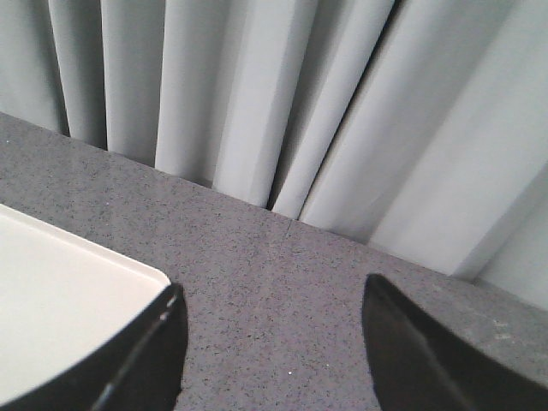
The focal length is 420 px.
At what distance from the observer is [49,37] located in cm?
61.1

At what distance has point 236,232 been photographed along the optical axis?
23.34 inches

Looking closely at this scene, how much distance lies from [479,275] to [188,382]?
464mm

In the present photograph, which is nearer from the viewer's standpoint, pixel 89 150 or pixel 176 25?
pixel 176 25

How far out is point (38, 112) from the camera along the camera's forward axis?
66.7 cm

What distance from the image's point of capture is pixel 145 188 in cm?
62.2

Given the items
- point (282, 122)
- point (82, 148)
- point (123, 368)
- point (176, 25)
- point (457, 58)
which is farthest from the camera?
point (82, 148)

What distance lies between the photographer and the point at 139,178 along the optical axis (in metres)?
0.635

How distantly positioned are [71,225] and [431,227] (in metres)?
0.488

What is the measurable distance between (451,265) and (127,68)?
541 millimetres

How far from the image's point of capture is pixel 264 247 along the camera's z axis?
1.907 feet

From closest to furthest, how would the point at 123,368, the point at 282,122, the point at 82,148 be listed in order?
the point at 123,368 < the point at 282,122 < the point at 82,148

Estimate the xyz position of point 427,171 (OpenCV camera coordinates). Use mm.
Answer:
(212, -33, 575)

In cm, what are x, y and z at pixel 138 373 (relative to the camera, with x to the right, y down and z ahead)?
(-2.3, 3.1, 7.5)

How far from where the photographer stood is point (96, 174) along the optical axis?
0.622 meters

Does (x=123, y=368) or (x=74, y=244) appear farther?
(x=74, y=244)

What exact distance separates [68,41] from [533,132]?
59.8 centimetres

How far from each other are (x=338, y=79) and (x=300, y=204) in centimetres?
20.4

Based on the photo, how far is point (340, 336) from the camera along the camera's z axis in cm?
50.1

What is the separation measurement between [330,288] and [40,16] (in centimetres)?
54.4

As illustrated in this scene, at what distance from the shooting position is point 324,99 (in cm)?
51.5

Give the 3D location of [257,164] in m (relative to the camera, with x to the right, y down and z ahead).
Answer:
(-0.020, -0.044, 0.599)
